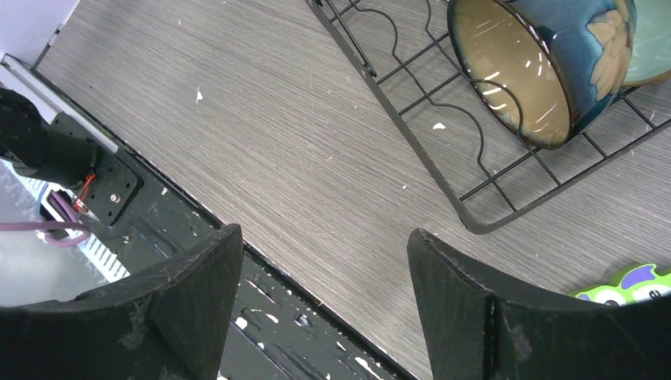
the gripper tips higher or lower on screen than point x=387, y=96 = lower
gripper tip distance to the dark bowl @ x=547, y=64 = 15 centimetres
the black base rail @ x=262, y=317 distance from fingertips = 21 centimetres
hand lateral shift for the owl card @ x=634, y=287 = 21 centimetres right
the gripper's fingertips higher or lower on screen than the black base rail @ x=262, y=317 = higher
